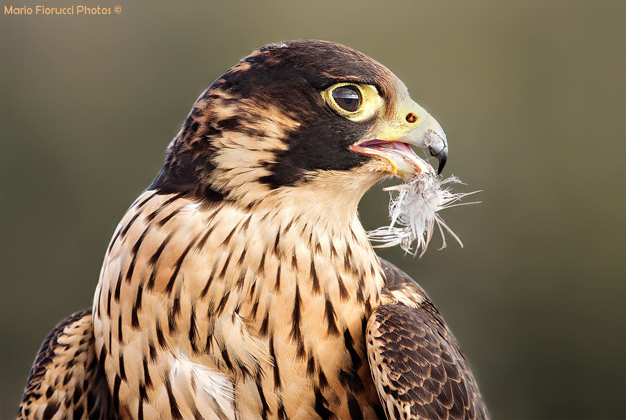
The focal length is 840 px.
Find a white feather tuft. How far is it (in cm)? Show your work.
Position in the image: (418, 213)
Opposite edges: (380, 247), (457, 178)
Size in the image = sqrt((457 - 380)^2 + (247 - 178)^2) = 103 px
Real size: about 2.8 cm
Distance from the camera = focal length * real size / size in the image = 840 * 2.8 / 103 = 22.8 cm
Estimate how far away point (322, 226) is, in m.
0.220
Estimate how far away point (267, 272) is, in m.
0.216
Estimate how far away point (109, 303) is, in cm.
22.7
